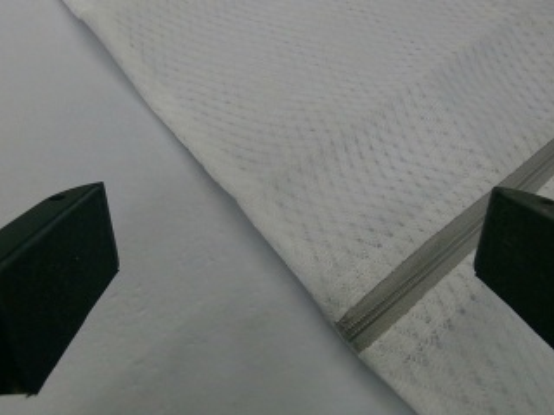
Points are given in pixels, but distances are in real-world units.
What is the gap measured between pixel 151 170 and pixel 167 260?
0.150 ft

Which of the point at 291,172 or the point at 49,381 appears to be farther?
the point at 291,172

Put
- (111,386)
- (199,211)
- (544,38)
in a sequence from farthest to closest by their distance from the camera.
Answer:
(544,38), (199,211), (111,386)

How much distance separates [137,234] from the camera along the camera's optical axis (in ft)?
0.50

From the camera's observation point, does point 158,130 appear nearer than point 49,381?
No

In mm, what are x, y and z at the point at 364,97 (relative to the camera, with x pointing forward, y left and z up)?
(190, -44, 56)

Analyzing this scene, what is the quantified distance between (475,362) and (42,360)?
126 mm

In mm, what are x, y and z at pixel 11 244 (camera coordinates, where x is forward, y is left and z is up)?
(63, 45, -6)

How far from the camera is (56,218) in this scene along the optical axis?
0.236 ft

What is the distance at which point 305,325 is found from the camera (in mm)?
132

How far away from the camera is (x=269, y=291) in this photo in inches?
5.46

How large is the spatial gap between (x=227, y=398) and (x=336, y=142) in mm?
115

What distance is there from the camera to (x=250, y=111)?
0.610ft

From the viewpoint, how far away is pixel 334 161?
6.65 inches

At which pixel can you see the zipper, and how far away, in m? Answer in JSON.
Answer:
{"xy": [354, 327], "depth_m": 0.131}

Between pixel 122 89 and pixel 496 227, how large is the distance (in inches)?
7.27

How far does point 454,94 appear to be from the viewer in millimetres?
191

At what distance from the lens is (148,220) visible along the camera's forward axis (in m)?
0.15
